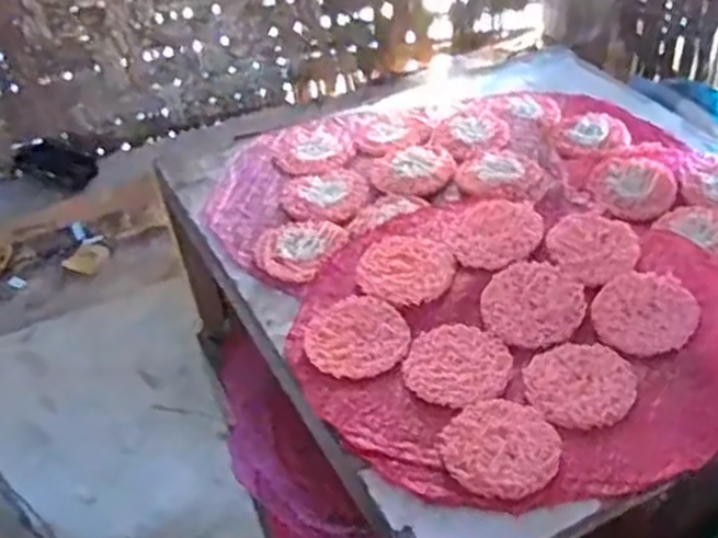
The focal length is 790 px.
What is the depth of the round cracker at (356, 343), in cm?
62.0
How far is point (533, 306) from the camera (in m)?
0.631
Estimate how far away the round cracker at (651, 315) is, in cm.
62.8
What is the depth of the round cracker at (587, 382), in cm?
58.0
